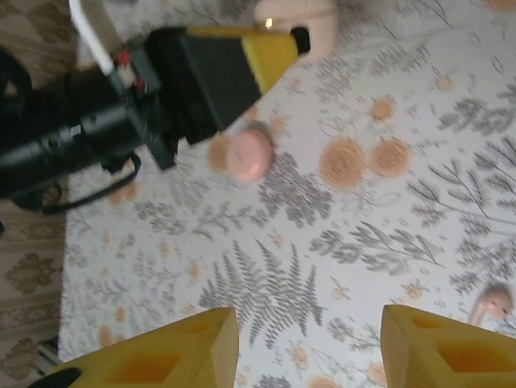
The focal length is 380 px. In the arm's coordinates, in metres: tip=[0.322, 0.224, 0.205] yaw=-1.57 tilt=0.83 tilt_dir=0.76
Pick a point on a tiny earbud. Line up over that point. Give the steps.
Tiny earbud: at (494, 303)
Where the gripper would land: (482, 260)
Gap right in the picture ≈ 0.005 m
Gap up in the picture ≈ -0.026 m
Picture right, in the arm's axes = (cos(yaw), sin(yaw)) = (cos(-1.57), sin(-1.57)) = (0.001, -1.000)
Picture up, in the arm's axes = (-sin(yaw), cos(yaw)) = (1.000, 0.001)
Move = gap right · picture right + gap up · picture up = 0.005 · (0.001, -1.000) + (-0.026) · (1.000, 0.001) = (-0.026, -0.005) m
Goal = tip + move = (0.322, 0.224) + (-0.026, -0.005) = (0.296, 0.219) m
Distance to move = √((-0.026)² + (-0.005)²) = 0.026 m
Lined up already (within 0.02 m)? 0.026 ≥ 0.02, so no
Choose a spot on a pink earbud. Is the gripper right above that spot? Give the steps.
Pink earbud: at (251, 150)
Where the gripper would land: (482, 260)
Gap right in the picture ≈ -0.183 m
Gap up in the picture ≈ 0.093 m
Picture right, in the arm's axes = (cos(yaw), sin(yaw)) = (cos(-1.57), sin(-1.57)) = (0.001, -1.000)
Picture up, in the arm's axes = (-sin(yaw), cos(yaw)) = (1.000, 0.001)
Move = gap right · picture right + gap up · picture up = -0.183 · (0.001, -1.000) + 0.093 · (1.000, 0.001) = (0.093, 0.183) m
Goal = tip + move = (0.322, 0.224) + (0.093, 0.183) = (0.415, 0.407) m
Distance to move = √(0.093² + 0.183²) = 0.205 m
Lined up (within 0.02 m)? 0.205 ≥ 0.02, so no
